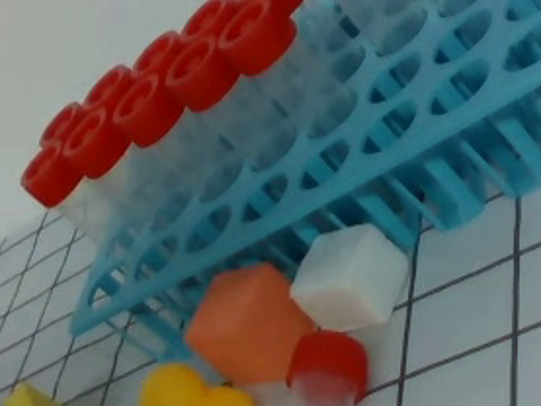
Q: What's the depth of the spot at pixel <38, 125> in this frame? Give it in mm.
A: From the lens, the spot at pixel <38, 125> is about 750 mm away.
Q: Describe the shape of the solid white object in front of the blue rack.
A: It is shaped like a cube.
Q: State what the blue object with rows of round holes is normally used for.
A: Holding test tubes upright
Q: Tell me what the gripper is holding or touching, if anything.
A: No gripper fingers are clearly visible, so the photo doesn't show it holding or touching anything.
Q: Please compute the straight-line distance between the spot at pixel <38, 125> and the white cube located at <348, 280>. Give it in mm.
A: The real-world distance between the spot at pixel <38, 125> and the white cube located at <348, 280> is approximately 375 mm.
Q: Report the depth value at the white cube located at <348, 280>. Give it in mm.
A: The white cube located at <348, 280> has a depth from the camera of 428 mm.
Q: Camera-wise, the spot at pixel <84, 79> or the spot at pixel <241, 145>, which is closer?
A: From the camera's viewpoint, the closer of the spot at pixel <84, 79> and the spot at pixel <241, 145> is the spot at pixel <241, 145>.
